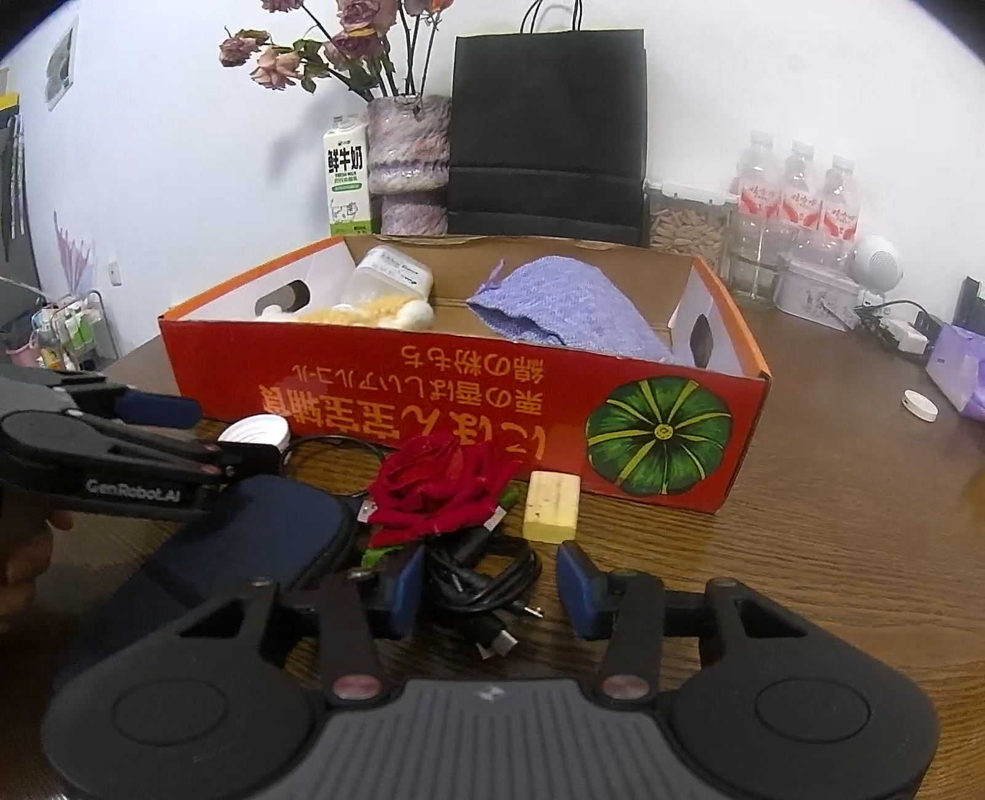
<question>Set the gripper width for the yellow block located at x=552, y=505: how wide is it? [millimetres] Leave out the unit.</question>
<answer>22</answer>
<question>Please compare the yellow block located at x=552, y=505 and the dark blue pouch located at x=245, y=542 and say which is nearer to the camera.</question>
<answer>dark blue pouch</answer>
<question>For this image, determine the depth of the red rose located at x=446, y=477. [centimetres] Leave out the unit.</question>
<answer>17.4</answer>
